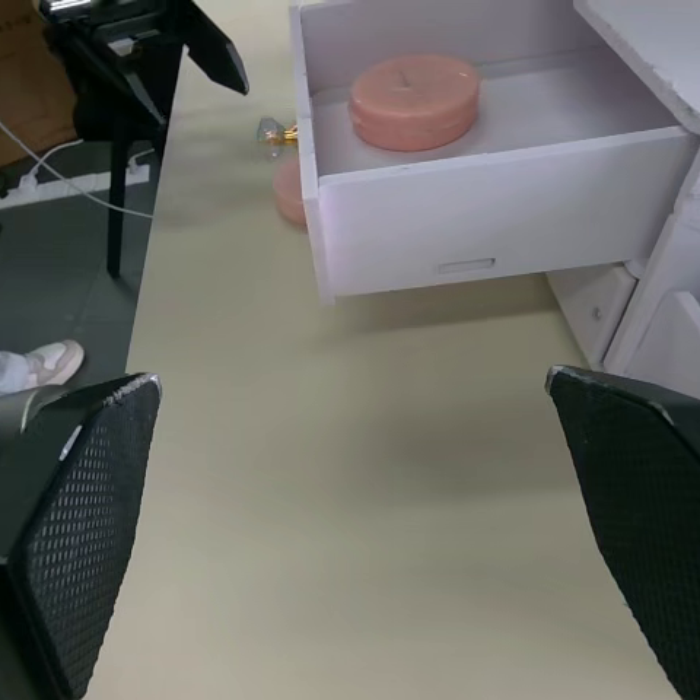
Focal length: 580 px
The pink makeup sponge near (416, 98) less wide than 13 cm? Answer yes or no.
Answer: yes
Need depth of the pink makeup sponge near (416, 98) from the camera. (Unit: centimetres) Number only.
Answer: 23.7
